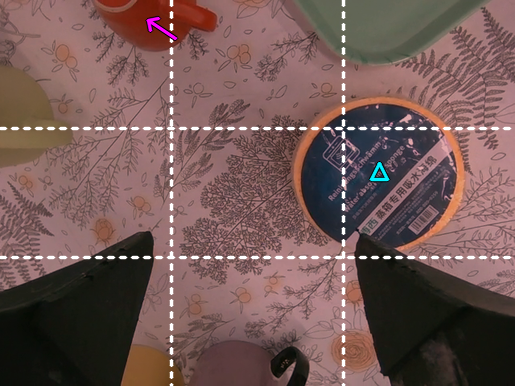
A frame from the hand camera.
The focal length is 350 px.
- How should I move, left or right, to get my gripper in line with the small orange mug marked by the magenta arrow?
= left
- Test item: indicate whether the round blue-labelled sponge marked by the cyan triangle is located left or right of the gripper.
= right
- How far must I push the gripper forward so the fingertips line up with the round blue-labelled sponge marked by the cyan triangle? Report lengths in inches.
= 2.8
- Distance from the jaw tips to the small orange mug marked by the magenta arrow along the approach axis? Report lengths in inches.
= 5.5
